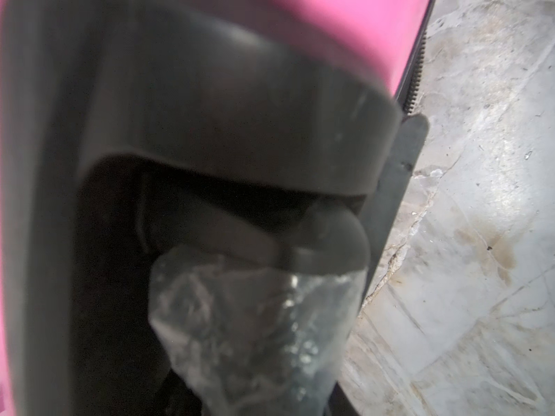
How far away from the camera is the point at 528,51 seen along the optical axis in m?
0.191

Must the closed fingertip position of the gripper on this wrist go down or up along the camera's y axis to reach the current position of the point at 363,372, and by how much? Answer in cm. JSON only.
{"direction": "down", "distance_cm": 12.4}

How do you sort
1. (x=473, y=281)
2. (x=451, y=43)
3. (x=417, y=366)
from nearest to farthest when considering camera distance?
(x=451, y=43) → (x=473, y=281) → (x=417, y=366)

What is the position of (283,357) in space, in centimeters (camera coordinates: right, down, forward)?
(0.1, 2.8, 4.7)

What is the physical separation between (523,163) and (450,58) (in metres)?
0.095

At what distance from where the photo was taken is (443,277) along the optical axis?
9.23 inches

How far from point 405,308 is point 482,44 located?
220 mm

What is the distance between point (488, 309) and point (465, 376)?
0.072 meters

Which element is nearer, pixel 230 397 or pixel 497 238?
pixel 230 397

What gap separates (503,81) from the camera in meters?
0.198

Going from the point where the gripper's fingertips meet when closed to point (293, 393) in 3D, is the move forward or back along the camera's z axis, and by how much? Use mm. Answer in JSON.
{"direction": "back", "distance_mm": 46}

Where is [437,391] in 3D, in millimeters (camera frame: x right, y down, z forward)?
(164, 178, 256)

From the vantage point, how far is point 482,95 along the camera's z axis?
0.203 metres

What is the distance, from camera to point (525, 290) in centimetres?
21.9

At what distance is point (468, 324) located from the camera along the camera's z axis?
0.774ft

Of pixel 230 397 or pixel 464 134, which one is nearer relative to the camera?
pixel 230 397

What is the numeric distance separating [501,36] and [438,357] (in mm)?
265

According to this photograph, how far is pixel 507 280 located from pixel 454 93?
155 millimetres

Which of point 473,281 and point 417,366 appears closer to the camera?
point 473,281

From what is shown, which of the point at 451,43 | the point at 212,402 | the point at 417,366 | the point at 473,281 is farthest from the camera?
the point at 417,366

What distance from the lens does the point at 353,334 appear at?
10.65 inches

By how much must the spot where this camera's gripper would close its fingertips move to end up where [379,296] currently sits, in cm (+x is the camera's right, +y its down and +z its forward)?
(11.4, 3.5, 16.0)

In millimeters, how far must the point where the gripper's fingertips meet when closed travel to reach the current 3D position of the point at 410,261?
200

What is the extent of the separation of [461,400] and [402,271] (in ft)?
0.450

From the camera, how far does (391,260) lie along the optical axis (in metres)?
0.244

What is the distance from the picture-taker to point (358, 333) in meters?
0.268

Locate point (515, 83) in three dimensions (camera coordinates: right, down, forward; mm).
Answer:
(175, -87, 196)
